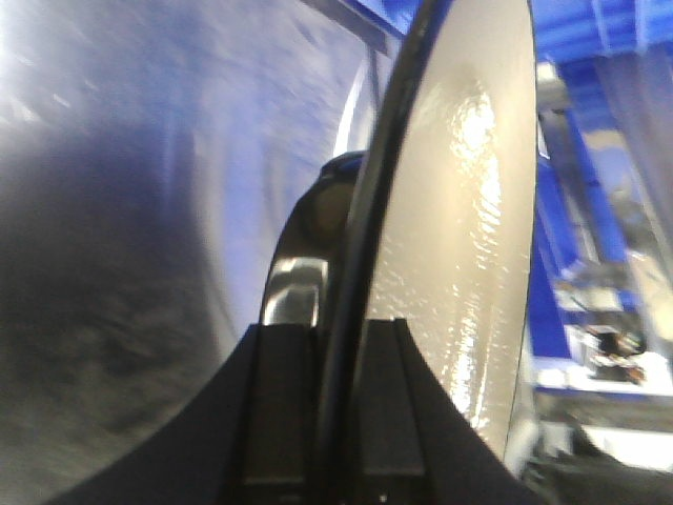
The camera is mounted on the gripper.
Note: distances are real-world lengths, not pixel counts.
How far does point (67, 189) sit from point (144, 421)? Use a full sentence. A straight line from point (144, 421) to point (67, 189) would be 10.4 cm long.
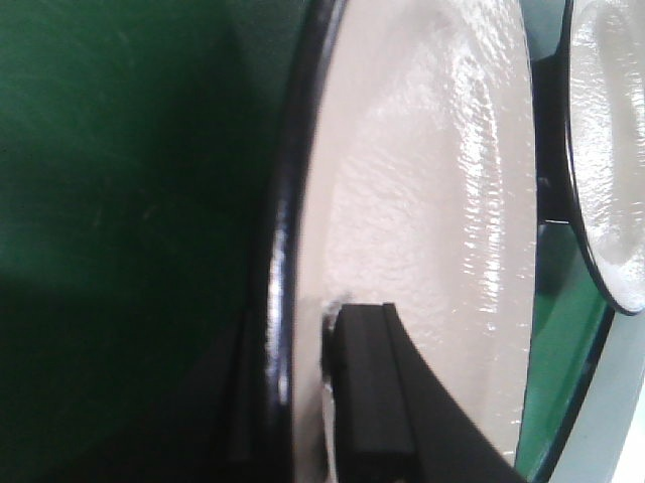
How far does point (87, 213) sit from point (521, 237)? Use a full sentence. A straight line from point (521, 237) to point (87, 213) would be 18.0 cm long.
